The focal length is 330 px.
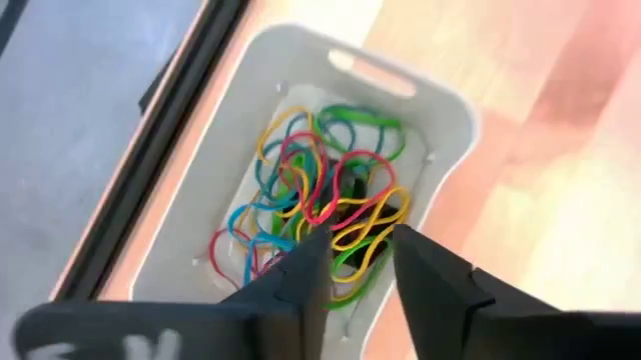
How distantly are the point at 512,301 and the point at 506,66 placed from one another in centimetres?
24.5

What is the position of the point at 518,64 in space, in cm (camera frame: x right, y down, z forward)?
(15.0, -9.2, 24.8)

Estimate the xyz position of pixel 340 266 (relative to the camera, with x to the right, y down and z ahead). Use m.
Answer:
(0.012, 0.062, 0.241)

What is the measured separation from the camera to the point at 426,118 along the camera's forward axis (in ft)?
0.708

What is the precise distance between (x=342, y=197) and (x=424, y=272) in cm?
14.6

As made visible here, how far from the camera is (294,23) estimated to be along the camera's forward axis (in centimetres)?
17.9

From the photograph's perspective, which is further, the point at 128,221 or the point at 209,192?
the point at 128,221

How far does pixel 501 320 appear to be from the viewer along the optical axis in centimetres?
5.0

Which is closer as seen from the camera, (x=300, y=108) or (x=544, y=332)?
(x=544, y=332)

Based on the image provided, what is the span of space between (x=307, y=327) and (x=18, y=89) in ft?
5.082

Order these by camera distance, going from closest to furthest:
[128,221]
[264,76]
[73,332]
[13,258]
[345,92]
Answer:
[73,332] → [264,76] → [345,92] → [128,221] → [13,258]

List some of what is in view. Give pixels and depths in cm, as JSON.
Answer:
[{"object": "bin", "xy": [250, 150], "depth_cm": 24.9}]

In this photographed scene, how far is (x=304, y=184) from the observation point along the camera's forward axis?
0.716 feet

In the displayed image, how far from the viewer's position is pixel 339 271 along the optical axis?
243mm

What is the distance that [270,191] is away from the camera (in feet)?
0.779

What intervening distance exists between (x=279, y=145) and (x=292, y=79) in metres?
0.051

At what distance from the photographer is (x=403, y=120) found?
0.240 meters

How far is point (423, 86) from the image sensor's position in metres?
0.182
